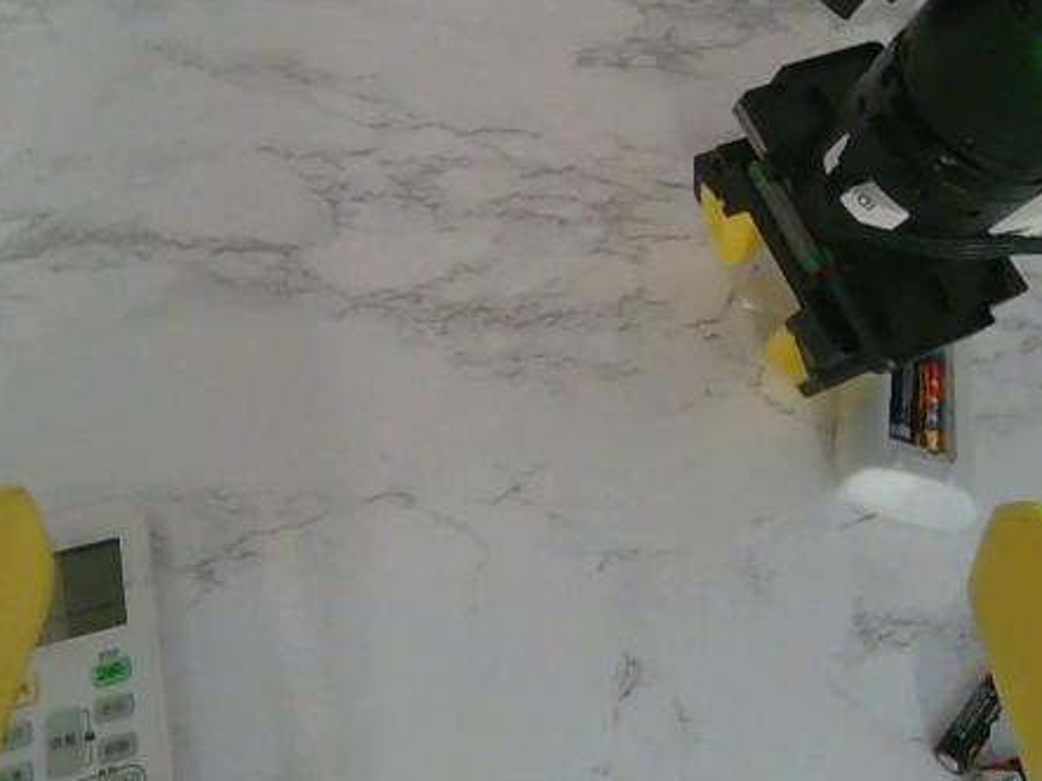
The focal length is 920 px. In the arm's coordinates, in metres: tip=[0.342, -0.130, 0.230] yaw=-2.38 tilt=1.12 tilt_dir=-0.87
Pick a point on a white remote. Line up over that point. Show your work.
White remote: at (902, 485)
Going straight down, the gripper lands at: (421, 767)
Offset right in the image ≈ 0.164 m
Offset up in the image ≈ 0.091 m
Image right, in the arm's axes = (cos(yaw), sin(yaw)) = (cos(-2.38), sin(-2.38)) = (-0.724, -0.690)
Image up, in the arm's axes = (-sin(yaw), cos(yaw)) = (0.690, -0.724)
Move = offset right × image right + offset up × image up = 0.164 × (-0.724, -0.690) + 0.091 × (0.690, -0.724) = (-0.056, -0.179) m
Goal = tip + move = (0.342, -0.130) + (-0.056, -0.179) = (0.286, -0.309) m
Length of the move = √((-0.056)² + (-0.179)²) = 0.188 m
Lined up before moving (within 0.02 m)? 0.188 ≥ 0.02, so no
